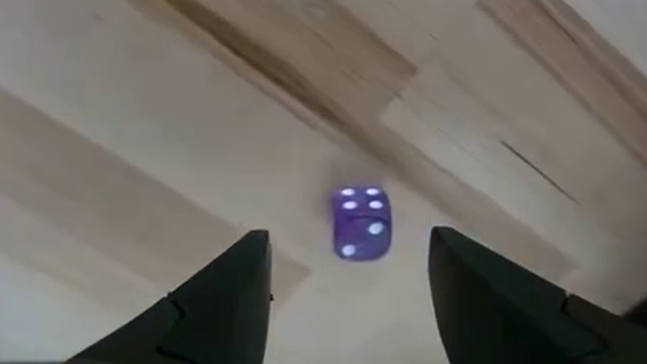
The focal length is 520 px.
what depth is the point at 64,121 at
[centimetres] 11.7 centimetres
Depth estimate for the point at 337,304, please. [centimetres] 14.5 centimetres
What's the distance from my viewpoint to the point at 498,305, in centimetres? 7.6 centimetres
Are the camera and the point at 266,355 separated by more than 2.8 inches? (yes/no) Yes
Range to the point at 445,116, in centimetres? 11.9 centimetres
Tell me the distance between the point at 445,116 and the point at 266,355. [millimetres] 87 millimetres
